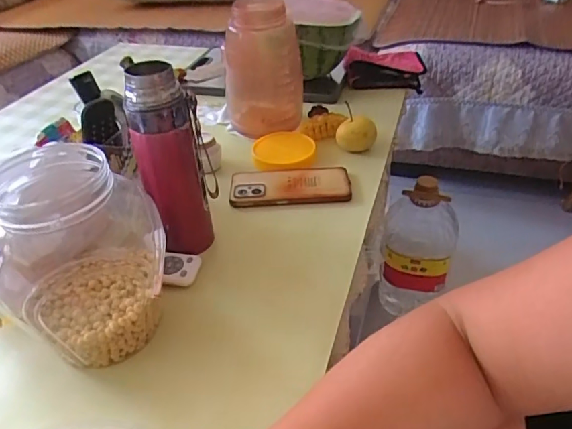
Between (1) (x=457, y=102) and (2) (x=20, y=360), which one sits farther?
(1) (x=457, y=102)

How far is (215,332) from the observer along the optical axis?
44.9 cm

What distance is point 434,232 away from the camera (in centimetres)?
100.7

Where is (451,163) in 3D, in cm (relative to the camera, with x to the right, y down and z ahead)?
(48.9, -15.0, 138.2)

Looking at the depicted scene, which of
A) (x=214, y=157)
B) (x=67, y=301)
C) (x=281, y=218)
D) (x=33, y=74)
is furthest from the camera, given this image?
(x=33, y=74)

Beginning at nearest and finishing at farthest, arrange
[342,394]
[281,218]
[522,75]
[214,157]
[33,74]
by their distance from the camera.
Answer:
[342,394] < [281,218] < [214,157] < [522,75] < [33,74]

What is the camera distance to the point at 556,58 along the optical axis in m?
1.199

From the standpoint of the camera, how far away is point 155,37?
1.447m

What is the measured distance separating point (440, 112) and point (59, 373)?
116.6 centimetres

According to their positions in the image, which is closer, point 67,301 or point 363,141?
point 67,301

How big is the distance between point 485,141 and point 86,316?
46.99 inches

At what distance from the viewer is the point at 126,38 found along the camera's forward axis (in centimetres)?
149.2

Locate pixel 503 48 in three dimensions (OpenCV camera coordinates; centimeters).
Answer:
(56.5, -43.0, 121.5)

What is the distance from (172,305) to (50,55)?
1.305 metres

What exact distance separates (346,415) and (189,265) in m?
0.276

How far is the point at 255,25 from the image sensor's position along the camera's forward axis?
0.654 meters

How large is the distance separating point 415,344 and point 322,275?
205 mm

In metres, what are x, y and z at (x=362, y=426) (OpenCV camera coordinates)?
(0.048, 0.134, 0.294)

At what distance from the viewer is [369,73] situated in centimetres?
91.8

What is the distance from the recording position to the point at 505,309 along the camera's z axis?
308 mm

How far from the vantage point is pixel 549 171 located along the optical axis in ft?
4.414

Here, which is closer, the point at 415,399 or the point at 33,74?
the point at 415,399

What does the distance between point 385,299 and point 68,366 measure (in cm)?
85.9
